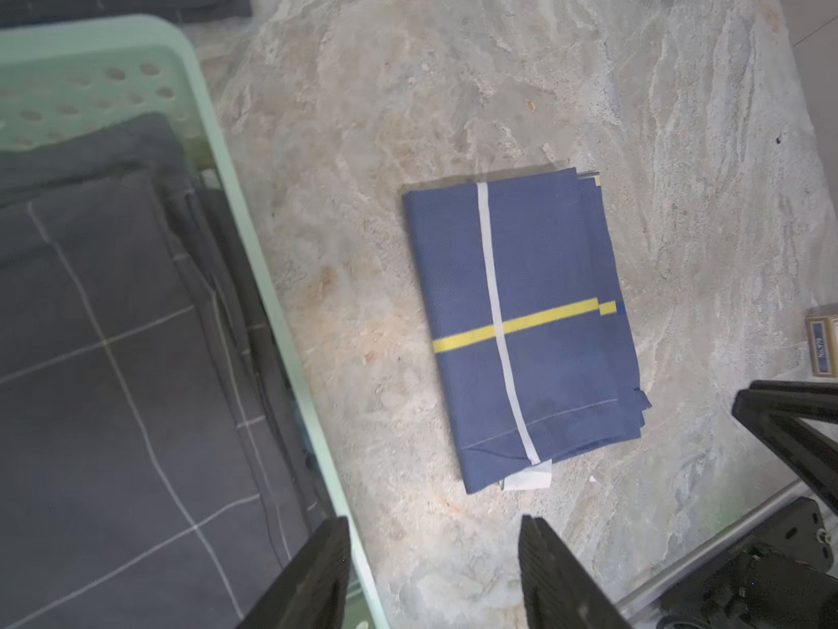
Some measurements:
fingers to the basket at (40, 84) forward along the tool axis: 4.6 in
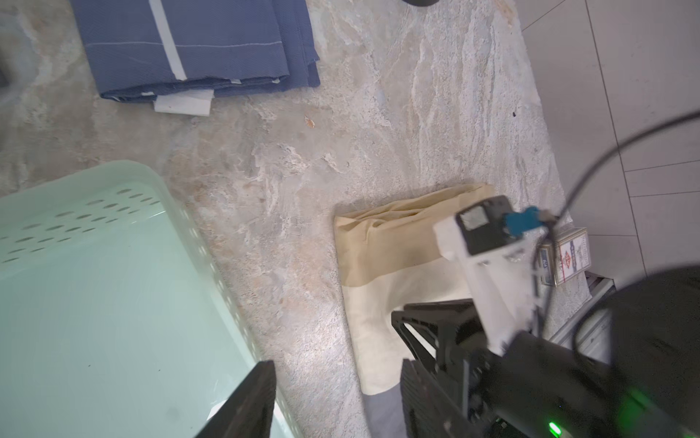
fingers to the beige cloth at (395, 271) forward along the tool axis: 6.3 in
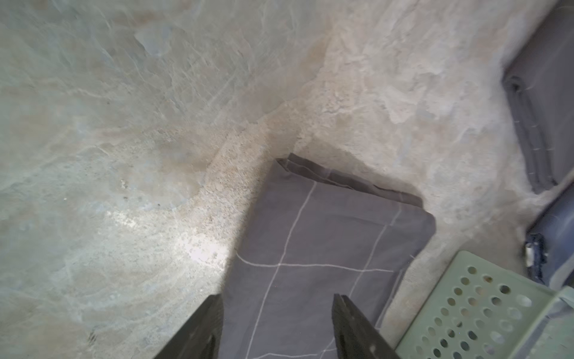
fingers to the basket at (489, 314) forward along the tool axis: 2.8 in
